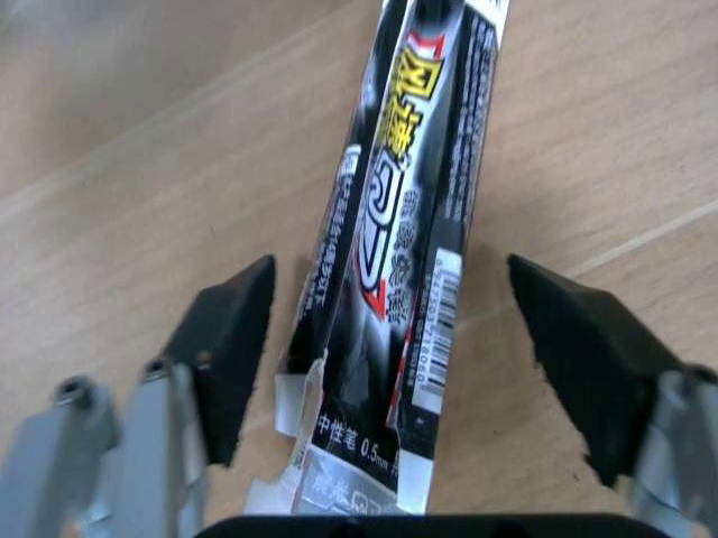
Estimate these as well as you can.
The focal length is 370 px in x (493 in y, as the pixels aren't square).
Input: What's nearer the camera in this picture, point (x=285, y=93) or point (x=690, y=157)?
Output: point (x=690, y=157)
Input: Can you measure point (x=627, y=392) to point (x=145, y=327) (centimetres)?
Output: 19.5 centimetres
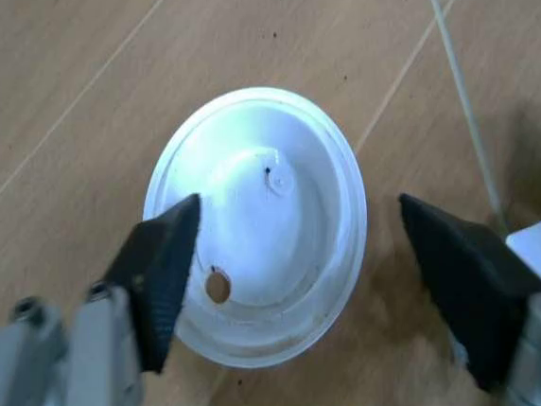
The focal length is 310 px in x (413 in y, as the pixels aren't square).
Input: What's nearer the camera in this picture, point (x=264, y=402) or point (x=109, y=152)?
Output: point (x=264, y=402)
Input: Can you measure point (x=230, y=162) to point (x=264, y=402) (centimetres)?
Output: 8.9 centimetres
